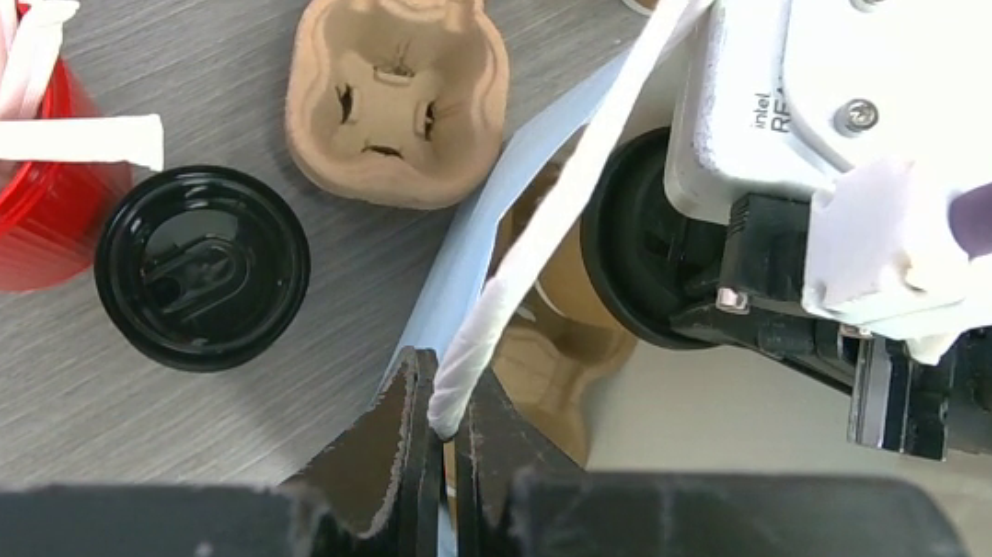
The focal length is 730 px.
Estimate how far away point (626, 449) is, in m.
0.41
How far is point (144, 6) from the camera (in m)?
0.38
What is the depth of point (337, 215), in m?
0.40
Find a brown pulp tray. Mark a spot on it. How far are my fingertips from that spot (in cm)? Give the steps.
Where the fingertips would meet: at (443, 364), depth ≈ 14.9 cm
Brown pulp tray: at (398, 68), depth ≈ 38.6 cm
Ahead = object depth − fingertip depth = 38.6 − 14.9 = 23.7 cm
Right of the fingertips ≈ -3.0 cm
Down from the fingertips ≈ -12.9 cm
Total distance = √(ahead² + right² + down²) = √(23.7² + (-3.0)² + (-12.9)²) = 27.1 cm
